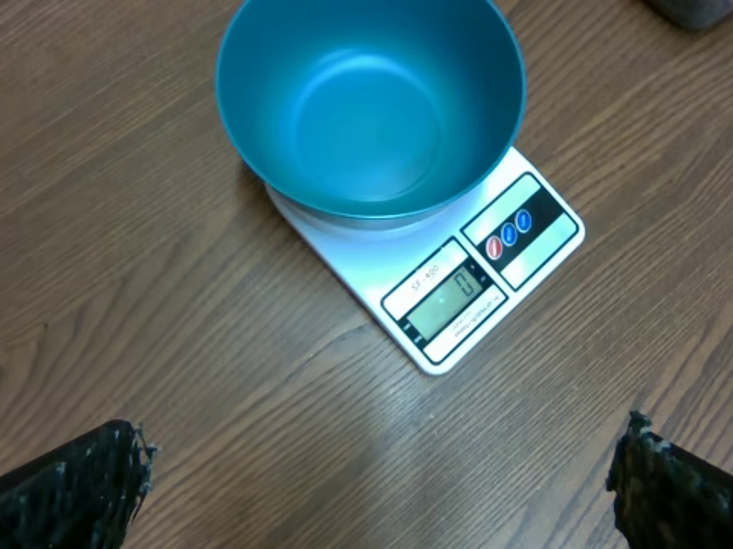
How should the TCP move, along its own three axes, to reach the blue bowl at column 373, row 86 (inches)? -> left 0.3 inches, up 1.6 inches, forward 11.2 inches
find the forward offset of the white scale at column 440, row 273 from the fingertips along the tool axis
Answer in inches. -> 8.7 inches
am i left of the white scale
Answer yes or no. -> yes
